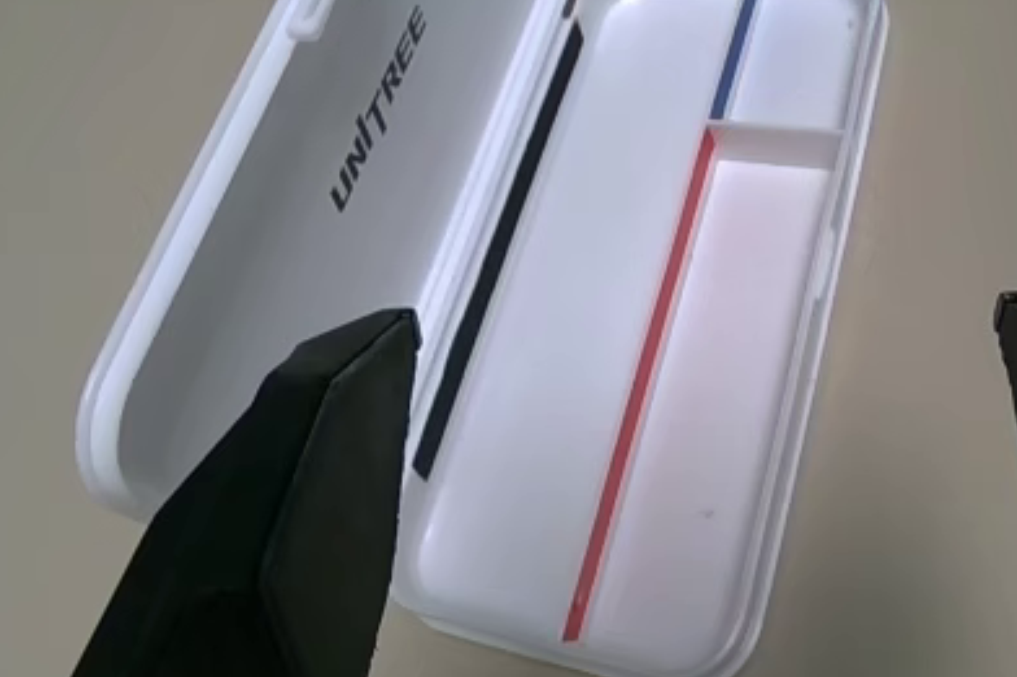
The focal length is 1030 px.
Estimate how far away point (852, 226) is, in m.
0.260
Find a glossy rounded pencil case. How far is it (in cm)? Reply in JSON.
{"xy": [681, 322], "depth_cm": 25.4}
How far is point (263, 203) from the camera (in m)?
0.191
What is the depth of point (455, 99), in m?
0.256
